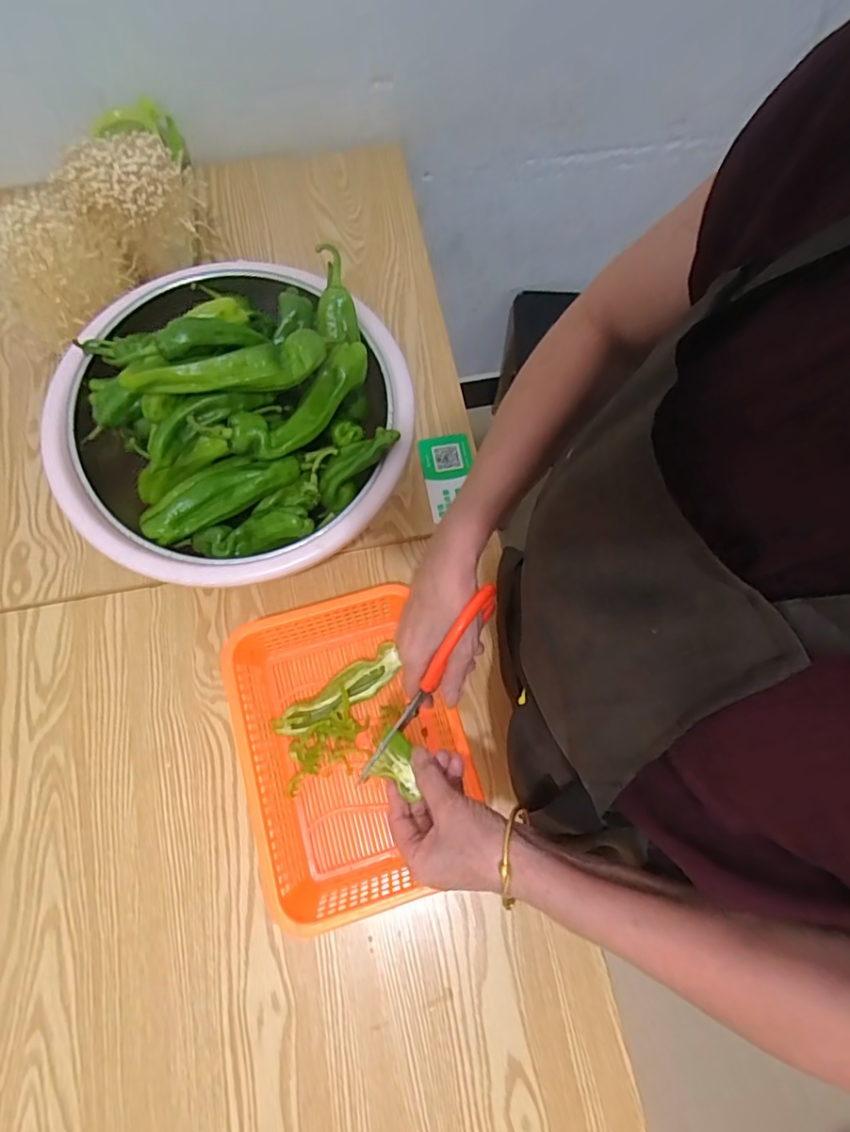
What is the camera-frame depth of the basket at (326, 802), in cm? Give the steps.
Opposite edges: (305, 605), (390, 908)
Actual size across the view ≈ 31.0 cm
Size in pixels = √((390 − 305)² + (908 − 605)²) = 315 px
Focal length ≈ 550 px
Distance from the camera = focal length × actual size / size in pixels = 550 × 31.0 / 315 = 54.1 cm
